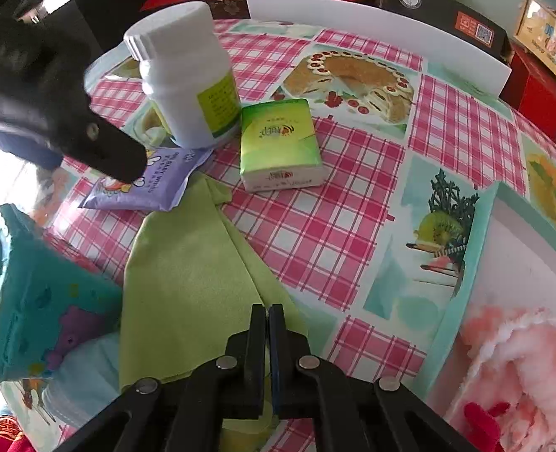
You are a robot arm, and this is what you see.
closest to lens, the surface at x=168, y=134 or the surface at x=221, y=350 = surface at x=221, y=350
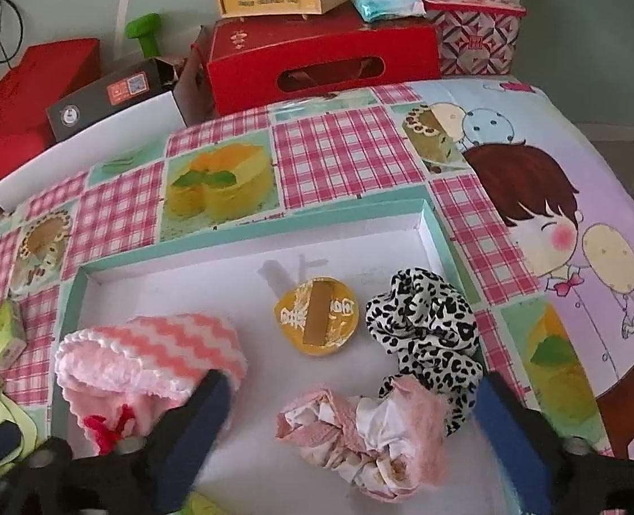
closest to lens, the surface at x=219, y=56 or the surface at x=395, y=409 = surface at x=395, y=409
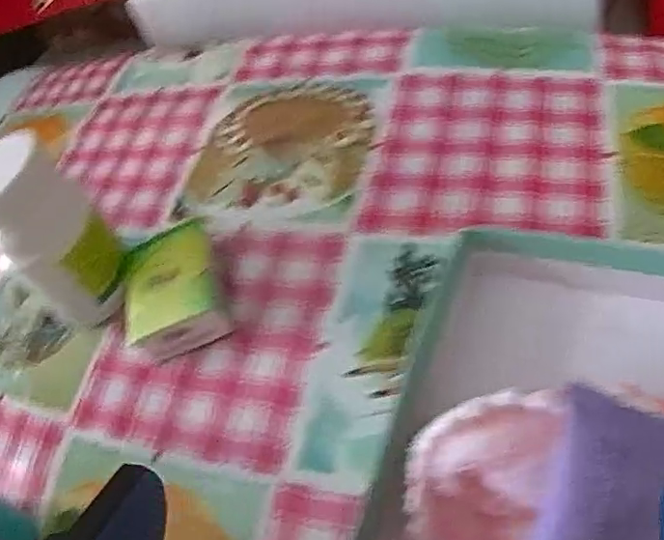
closest to lens, the surface at x=302, y=292 or the surface at x=645, y=303 = surface at x=645, y=303
